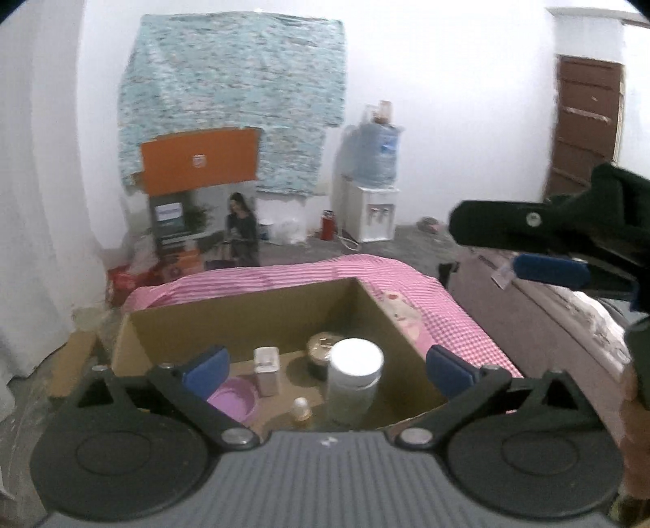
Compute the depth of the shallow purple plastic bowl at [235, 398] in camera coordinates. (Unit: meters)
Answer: 0.340
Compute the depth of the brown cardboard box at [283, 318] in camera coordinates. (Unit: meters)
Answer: 0.389
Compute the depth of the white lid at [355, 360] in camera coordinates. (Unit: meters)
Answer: 0.280
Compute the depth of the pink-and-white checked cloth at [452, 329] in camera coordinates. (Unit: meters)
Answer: 0.475
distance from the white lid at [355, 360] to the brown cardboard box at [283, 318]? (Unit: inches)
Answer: 5.5
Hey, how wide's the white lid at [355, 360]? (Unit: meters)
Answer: 0.050
